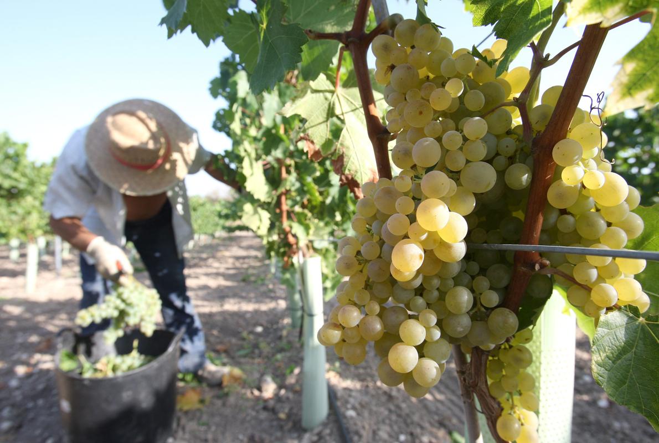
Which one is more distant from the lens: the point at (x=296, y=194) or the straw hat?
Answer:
point at (x=296, y=194)
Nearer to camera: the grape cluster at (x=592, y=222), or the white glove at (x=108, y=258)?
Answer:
grape cluster
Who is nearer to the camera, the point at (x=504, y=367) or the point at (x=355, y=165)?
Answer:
point at (x=504, y=367)
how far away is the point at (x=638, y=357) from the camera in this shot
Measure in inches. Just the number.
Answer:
17.8
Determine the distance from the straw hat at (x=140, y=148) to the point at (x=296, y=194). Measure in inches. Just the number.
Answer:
21.3
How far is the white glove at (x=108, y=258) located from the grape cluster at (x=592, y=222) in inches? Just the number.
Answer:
53.4
